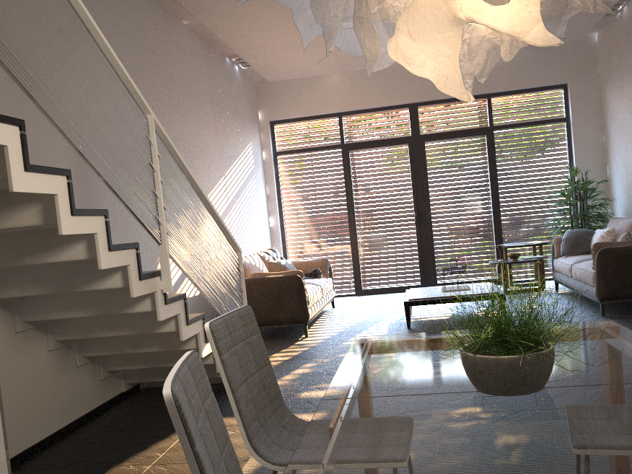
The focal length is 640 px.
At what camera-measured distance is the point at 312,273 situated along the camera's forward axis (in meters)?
8.46

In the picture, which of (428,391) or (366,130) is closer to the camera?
(428,391)

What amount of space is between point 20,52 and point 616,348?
2.34 m

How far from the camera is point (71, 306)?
12.1 feet

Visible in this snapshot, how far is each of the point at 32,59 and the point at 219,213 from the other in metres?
5.24

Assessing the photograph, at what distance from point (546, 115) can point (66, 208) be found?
8.48 meters

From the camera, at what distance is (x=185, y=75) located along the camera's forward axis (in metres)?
7.03

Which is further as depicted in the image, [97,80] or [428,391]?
[97,80]

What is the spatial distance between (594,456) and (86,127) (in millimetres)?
2451

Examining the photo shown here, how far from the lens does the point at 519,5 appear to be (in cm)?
149

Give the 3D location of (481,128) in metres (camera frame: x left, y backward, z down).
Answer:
(-2.52, -9.78, -1.66)

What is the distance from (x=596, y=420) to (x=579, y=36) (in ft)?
28.7

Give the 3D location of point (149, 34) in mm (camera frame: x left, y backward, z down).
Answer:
(1578, -6145, -1922)

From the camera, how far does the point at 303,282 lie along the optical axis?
6.81 meters

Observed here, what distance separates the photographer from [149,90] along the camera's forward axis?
6008mm

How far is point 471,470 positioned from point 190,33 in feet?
22.9

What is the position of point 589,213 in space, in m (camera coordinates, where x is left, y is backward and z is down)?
(-3.67, -8.55, -0.32)

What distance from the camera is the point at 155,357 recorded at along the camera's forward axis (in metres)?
4.56

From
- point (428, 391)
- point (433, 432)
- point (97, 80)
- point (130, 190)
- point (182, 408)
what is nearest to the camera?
point (182, 408)

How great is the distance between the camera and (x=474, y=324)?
1.60m

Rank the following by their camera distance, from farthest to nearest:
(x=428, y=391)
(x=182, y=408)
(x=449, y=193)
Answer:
(x=449, y=193) → (x=428, y=391) → (x=182, y=408)

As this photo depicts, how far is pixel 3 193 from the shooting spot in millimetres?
2766

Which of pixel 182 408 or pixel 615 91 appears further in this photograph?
pixel 615 91
